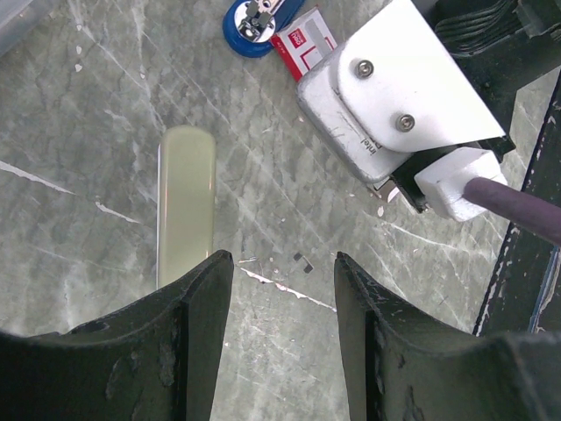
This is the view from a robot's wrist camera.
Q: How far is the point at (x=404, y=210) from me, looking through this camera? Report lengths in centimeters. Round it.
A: 30 centimeters, roughly.
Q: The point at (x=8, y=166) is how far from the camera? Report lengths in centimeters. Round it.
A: Estimated at 22 centimeters.
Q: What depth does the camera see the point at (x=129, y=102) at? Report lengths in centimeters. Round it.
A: I'd estimate 24 centimeters.
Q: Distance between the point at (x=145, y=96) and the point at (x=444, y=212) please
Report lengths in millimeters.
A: Estimated: 203 millimeters.
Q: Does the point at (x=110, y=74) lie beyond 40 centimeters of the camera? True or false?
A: false
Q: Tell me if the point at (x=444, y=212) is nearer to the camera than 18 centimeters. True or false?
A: true
